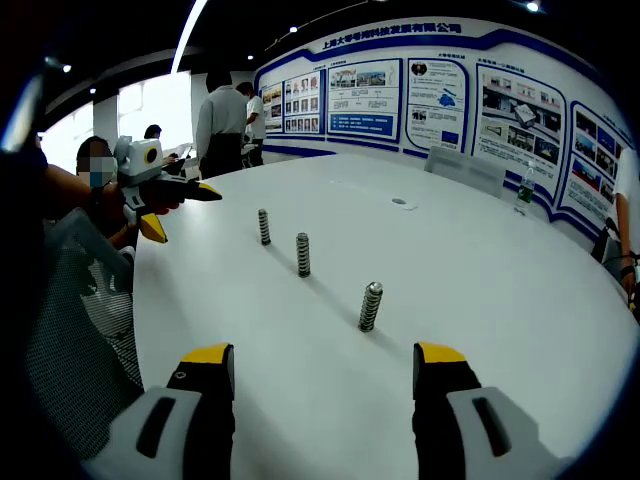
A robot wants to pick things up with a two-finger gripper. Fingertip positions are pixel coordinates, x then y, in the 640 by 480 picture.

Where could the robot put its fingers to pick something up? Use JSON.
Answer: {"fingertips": [[354, 308], [384, 308]]}

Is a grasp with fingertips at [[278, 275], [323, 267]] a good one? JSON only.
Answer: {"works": false, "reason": "misses"}

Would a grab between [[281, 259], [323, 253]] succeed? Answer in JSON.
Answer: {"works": true}

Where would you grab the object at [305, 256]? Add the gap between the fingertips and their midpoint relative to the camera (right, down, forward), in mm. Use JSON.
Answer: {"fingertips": [[288, 257], [317, 256]], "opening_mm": 36, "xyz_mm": [-26, 11, 263]}

